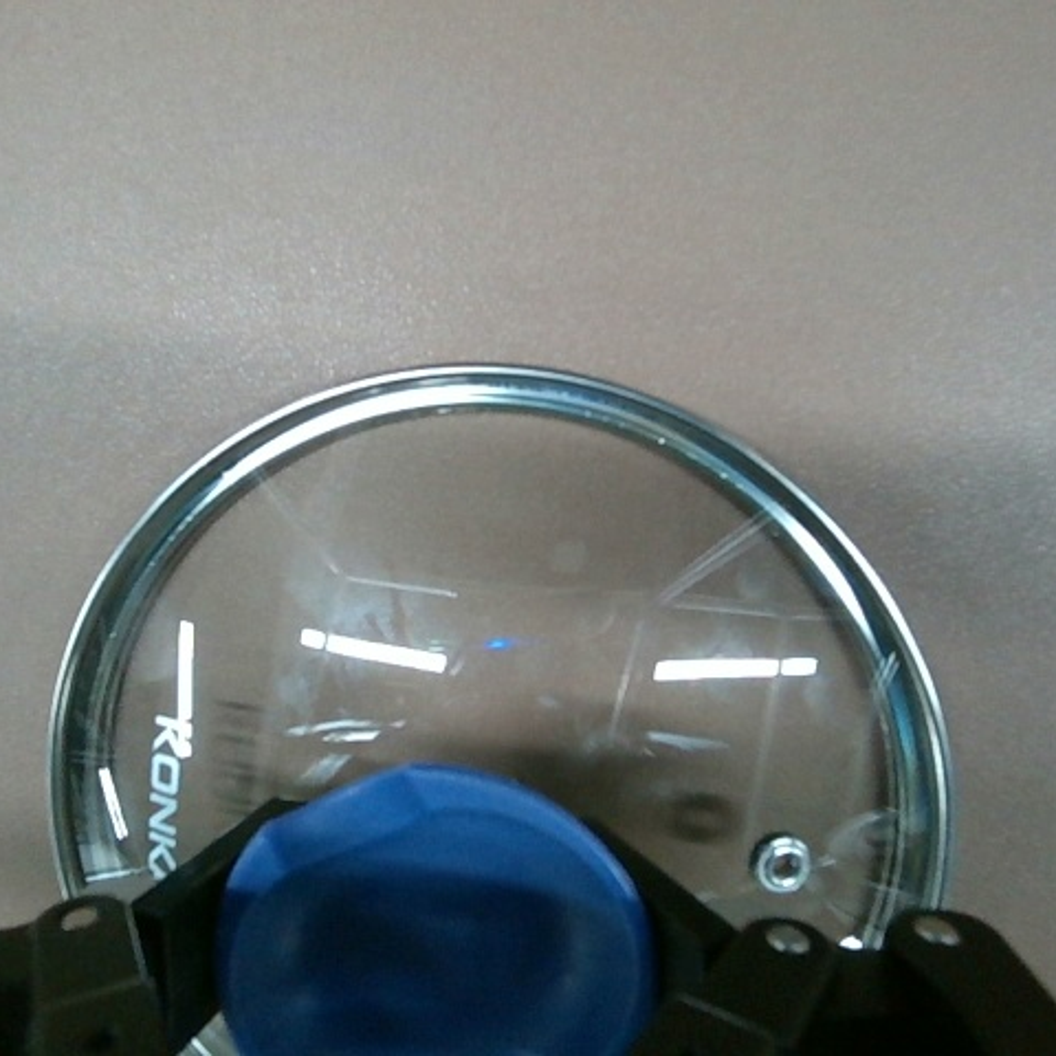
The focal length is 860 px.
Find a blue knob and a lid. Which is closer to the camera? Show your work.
Blue knob: at (432, 916), depth ≈ 11.9 cm
Lid: at (507, 529), depth ≈ 16.1 cm
Comparison: 11.9 < 16.1
Answer: blue knob
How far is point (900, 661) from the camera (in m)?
0.16
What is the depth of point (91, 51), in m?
0.16
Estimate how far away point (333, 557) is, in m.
0.16
